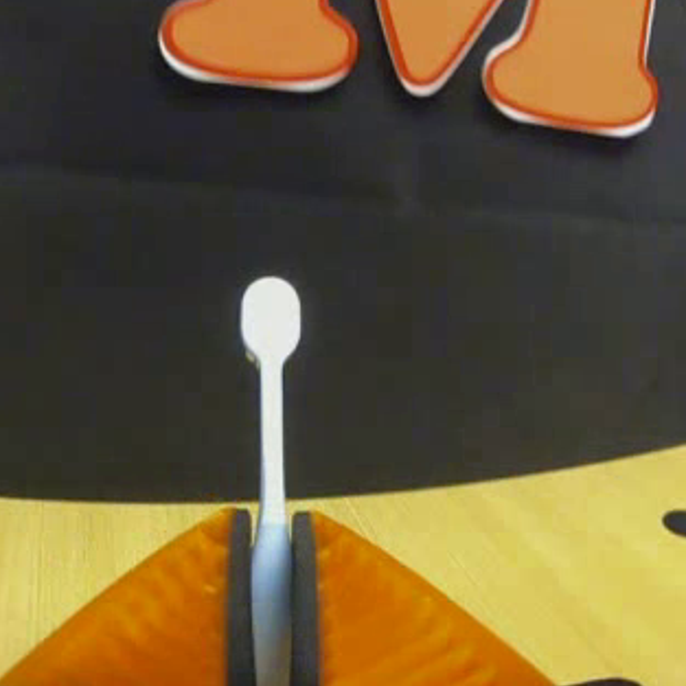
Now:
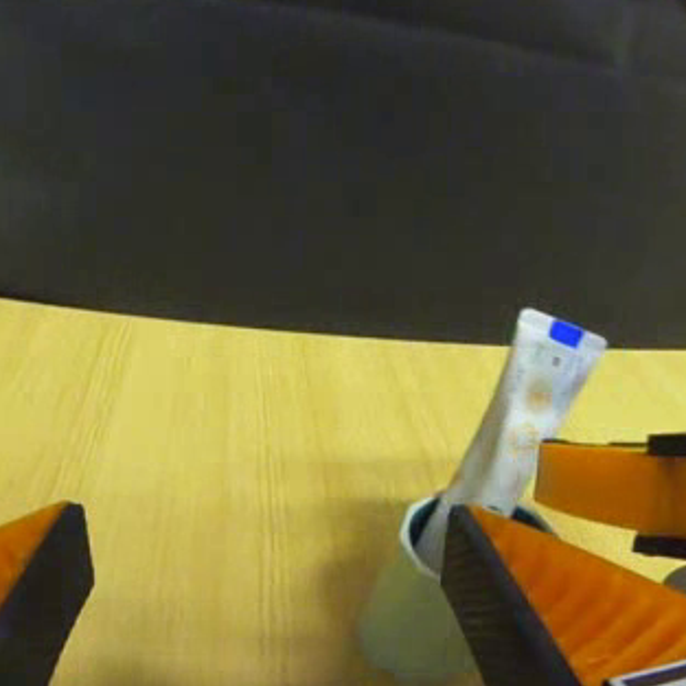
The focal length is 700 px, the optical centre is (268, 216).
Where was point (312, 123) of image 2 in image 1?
[40, 291]
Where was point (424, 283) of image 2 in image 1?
[218, 441]
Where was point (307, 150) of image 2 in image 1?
[41, 319]
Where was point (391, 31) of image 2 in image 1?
[115, 182]
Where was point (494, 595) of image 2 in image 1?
on the gripper
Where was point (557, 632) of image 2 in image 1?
on the gripper
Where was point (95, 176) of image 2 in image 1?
out of view
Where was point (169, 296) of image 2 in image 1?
out of view
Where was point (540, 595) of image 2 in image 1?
on the gripper
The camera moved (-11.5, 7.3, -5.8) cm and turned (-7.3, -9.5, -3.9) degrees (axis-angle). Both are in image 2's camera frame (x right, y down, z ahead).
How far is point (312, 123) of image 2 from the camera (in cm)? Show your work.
Match in image 1: (40, 291)
Lens distortion: too large to triangulate
Estimated depth ~ 54.7 cm
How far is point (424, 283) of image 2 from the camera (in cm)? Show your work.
Match in image 1: (218, 441)
Lens distortion: too large to triangulate
Estimated depth ~ 61.4 cm
